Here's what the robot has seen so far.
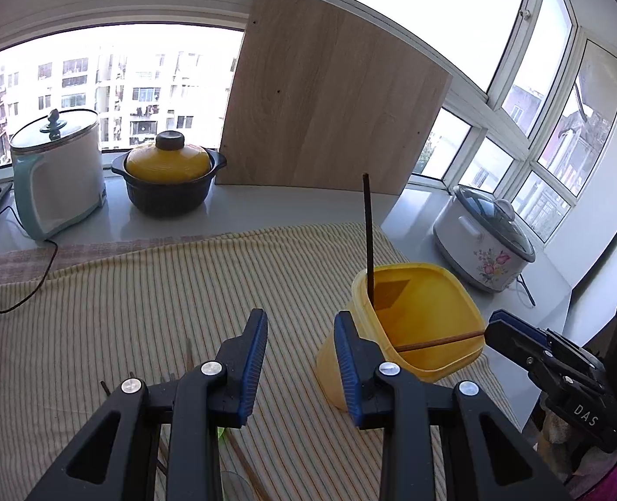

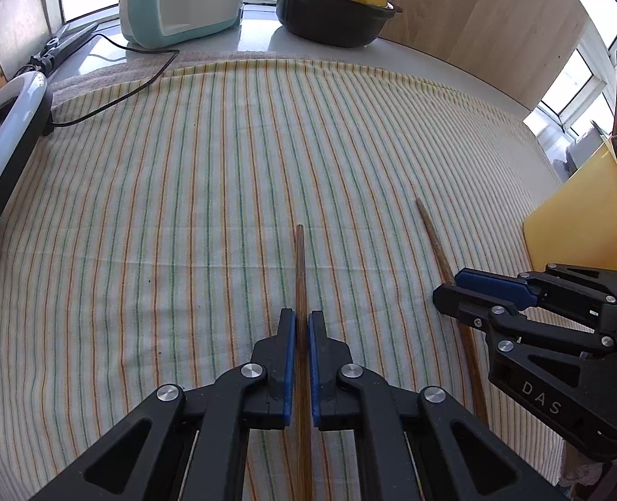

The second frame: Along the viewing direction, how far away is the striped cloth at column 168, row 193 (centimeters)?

~14cm

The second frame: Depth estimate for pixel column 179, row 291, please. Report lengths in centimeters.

~12cm

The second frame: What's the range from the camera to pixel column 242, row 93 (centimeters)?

~19cm

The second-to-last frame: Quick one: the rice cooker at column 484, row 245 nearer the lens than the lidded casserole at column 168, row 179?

no

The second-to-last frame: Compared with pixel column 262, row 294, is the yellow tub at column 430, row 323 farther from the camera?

no

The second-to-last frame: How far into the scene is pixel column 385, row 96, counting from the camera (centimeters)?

~53cm

